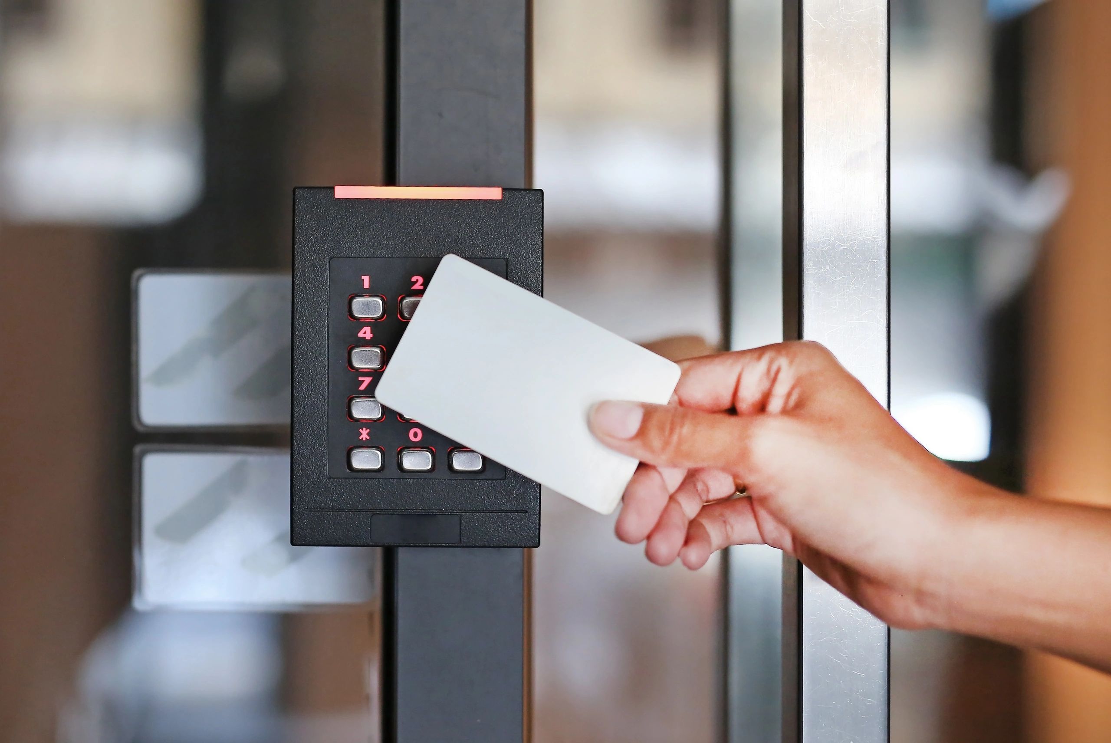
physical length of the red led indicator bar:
55mm
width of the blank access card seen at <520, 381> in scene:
52mm
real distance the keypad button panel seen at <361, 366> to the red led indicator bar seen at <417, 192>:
61mm
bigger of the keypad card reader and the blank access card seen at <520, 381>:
The keypad card reader
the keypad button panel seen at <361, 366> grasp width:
51mm
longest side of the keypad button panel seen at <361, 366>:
75mm
